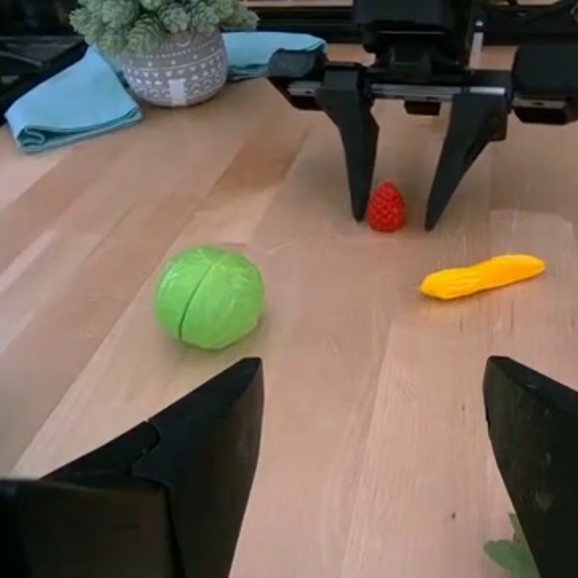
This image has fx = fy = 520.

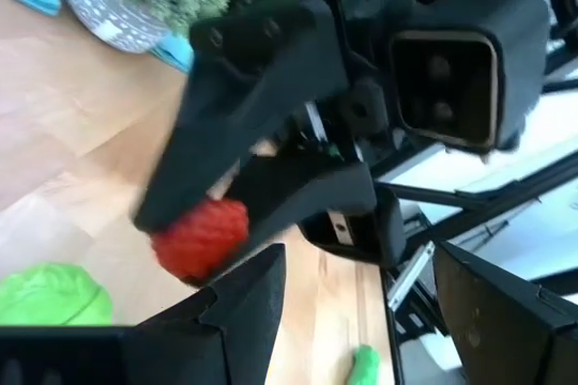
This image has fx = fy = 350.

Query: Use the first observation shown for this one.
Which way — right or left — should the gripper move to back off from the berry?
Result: Left
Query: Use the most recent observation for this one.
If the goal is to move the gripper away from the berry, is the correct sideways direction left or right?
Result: Right
